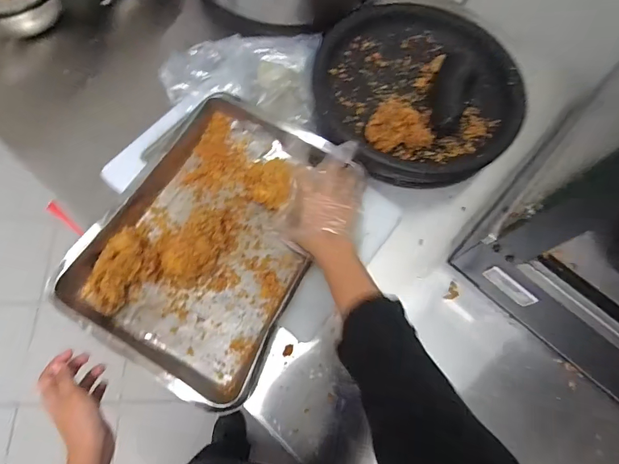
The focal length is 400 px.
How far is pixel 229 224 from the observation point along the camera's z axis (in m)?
0.569

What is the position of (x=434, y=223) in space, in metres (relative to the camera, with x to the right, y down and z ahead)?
(0.257, -0.019, 0.848)

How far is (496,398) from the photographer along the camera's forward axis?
25.76 inches

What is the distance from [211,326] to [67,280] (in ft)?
0.618

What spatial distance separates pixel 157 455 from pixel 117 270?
531 mm

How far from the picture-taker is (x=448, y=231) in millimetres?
827

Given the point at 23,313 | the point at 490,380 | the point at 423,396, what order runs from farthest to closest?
the point at 23,313 > the point at 490,380 > the point at 423,396

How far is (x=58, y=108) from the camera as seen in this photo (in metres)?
0.837

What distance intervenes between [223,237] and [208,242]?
30 millimetres

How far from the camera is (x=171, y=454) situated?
2.670 ft

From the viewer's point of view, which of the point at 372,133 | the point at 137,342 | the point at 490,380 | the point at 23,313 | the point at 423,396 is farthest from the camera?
the point at 23,313

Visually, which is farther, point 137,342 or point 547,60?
point 547,60

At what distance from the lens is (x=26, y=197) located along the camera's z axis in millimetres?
1336

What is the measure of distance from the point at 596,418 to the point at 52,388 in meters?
0.652

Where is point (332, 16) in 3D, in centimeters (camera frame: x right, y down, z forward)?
(4.0, -38.1, 69.5)

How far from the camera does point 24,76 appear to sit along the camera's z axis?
759 millimetres

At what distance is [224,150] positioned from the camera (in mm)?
606

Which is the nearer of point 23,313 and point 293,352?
point 293,352

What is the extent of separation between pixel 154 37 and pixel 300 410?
2.702 feet

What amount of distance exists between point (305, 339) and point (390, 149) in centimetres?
30.1

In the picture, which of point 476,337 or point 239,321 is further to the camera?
point 476,337

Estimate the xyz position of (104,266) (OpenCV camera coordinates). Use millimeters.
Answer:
(-258, 43, 487)

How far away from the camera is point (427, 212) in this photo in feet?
2.802
